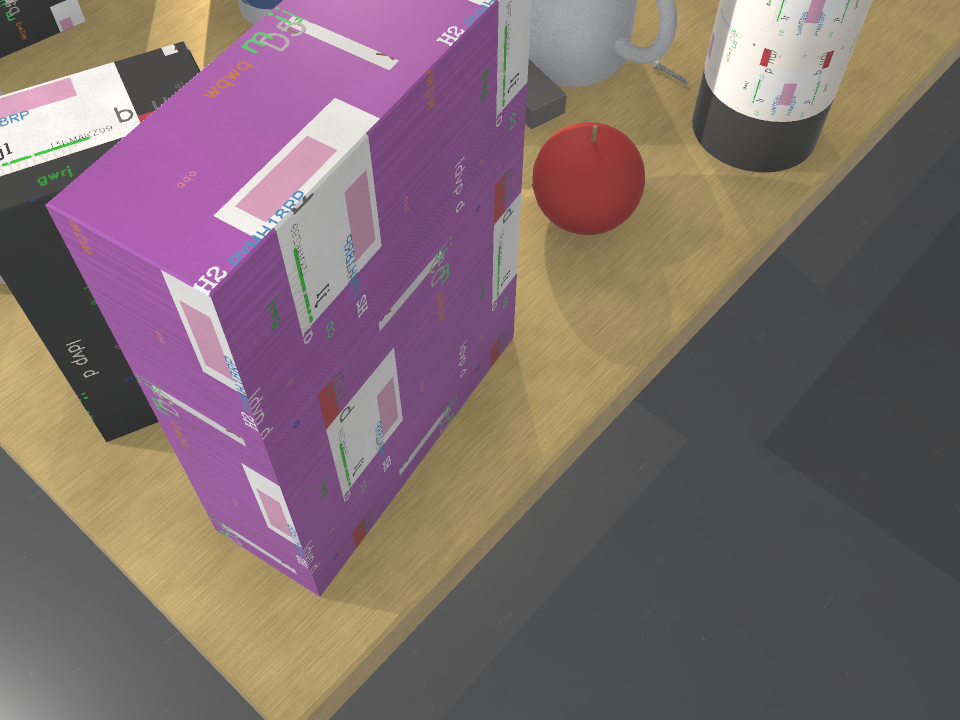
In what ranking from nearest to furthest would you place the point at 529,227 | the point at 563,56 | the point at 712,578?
1. the point at 529,227
2. the point at 563,56
3. the point at 712,578

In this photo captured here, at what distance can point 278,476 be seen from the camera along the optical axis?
0.35 m

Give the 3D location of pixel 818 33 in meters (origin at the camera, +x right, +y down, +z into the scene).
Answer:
(0.172, -0.166, 0.511)

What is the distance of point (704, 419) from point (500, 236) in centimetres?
98.8

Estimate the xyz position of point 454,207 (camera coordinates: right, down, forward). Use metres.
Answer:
(-0.010, -0.057, 0.379)

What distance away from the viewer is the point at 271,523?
0.40m

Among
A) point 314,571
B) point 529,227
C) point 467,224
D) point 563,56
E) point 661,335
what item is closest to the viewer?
point 467,224

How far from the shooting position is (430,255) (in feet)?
1.25

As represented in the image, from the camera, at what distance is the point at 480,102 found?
0.36 meters

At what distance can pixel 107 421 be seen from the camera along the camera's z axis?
1.575ft

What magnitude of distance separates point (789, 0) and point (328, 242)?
1.019 feet

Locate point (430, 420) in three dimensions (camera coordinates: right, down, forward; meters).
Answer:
(-0.023, 0.028, 0.471)

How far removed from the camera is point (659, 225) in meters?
0.57

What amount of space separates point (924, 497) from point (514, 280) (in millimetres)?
1019

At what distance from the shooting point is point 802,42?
51.6 centimetres

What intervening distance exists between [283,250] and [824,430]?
120.3 centimetres

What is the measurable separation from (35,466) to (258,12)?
333 mm

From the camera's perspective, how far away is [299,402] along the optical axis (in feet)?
1.11

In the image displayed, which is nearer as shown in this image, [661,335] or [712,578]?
[661,335]

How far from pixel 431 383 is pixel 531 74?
0.26m

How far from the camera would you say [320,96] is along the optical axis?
0.31 metres

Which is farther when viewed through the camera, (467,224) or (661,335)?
(661,335)
